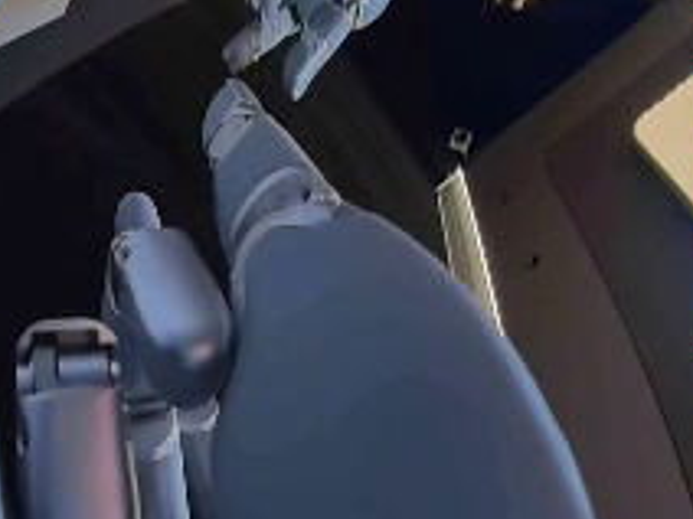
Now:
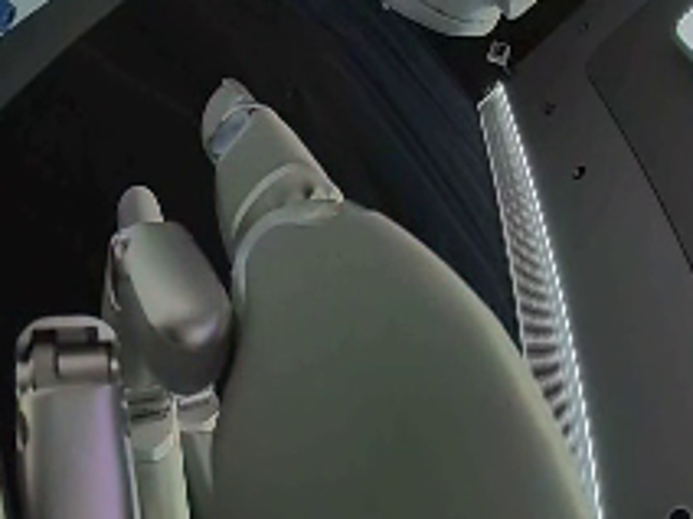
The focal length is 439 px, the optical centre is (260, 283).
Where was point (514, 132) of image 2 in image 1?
[471, 216]
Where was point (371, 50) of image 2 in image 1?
[335, 128]
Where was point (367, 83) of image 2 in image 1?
[329, 160]
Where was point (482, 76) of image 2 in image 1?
[441, 159]
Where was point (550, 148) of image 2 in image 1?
[506, 237]
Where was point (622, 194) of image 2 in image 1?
[575, 285]
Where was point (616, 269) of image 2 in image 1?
[566, 359]
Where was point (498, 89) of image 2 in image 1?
[457, 175]
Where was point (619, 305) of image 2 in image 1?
[569, 395]
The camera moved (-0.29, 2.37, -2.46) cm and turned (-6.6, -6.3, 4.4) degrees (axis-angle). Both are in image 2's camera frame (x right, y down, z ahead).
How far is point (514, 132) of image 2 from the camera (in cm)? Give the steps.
In image 1: (471, 216)
Lens distortion: too large to triangulate
Depth: about 231.4 cm
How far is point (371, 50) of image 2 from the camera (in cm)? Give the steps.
In image 1: (335, 128)
Lens distortion: too large to triangulate
Depth: about 188.0 cm
